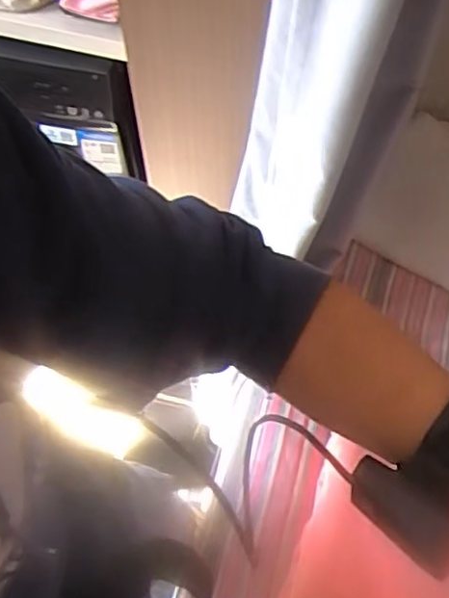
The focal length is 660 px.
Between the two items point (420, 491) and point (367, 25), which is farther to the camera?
point (367, 25)

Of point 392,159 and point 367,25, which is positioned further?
point 392,159

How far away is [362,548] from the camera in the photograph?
2.931ft

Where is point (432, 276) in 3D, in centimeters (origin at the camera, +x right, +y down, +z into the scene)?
(38.3, -4.1, 120.2)

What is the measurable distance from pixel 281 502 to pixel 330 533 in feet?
0.463

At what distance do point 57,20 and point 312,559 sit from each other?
0.820 m

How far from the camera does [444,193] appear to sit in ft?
4.068

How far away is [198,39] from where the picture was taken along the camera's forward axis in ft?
3.087

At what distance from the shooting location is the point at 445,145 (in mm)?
1261

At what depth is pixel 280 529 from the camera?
3.376ft

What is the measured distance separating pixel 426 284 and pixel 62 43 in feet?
2.408

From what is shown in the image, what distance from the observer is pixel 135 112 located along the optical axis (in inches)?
40.13

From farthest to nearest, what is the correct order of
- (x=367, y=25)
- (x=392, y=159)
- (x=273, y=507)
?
(x=392, y=159) → (x=273, y=507) → (x=367, y=25)

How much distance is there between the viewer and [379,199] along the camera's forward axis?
1257mm

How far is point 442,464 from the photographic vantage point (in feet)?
1.223

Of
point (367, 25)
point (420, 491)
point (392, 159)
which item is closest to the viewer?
point (420, 491)

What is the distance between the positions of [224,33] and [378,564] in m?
0.753

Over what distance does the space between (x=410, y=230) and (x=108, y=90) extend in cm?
60.9

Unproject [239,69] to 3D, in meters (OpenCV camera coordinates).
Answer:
(0.022, -0.338, 0.957)

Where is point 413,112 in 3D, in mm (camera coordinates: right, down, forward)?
(376, -371, 1275)

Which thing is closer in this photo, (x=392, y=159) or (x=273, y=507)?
(x=273, y=507)

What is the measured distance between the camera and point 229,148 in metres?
1.028

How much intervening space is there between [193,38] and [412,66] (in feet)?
1.151
